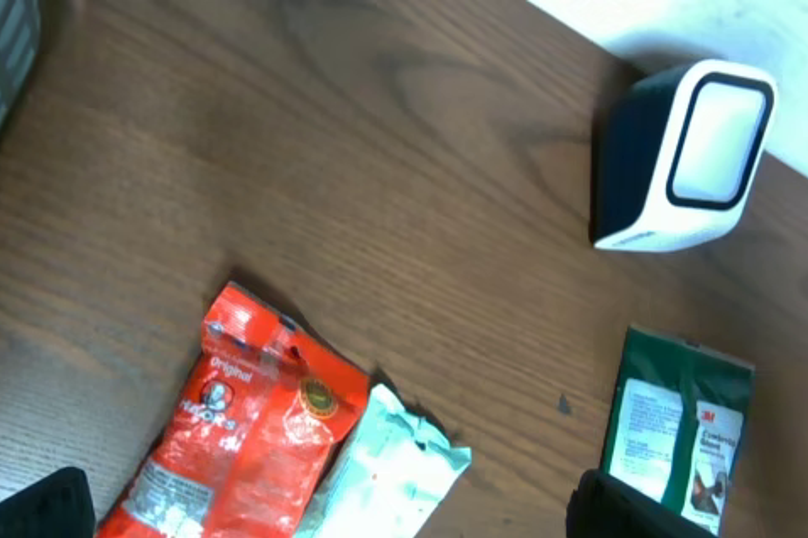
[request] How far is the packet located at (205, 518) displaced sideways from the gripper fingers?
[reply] 65 millimeters left
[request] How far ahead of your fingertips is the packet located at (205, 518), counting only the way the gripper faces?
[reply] 145 millimeters
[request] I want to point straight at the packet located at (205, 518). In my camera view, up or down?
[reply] Down
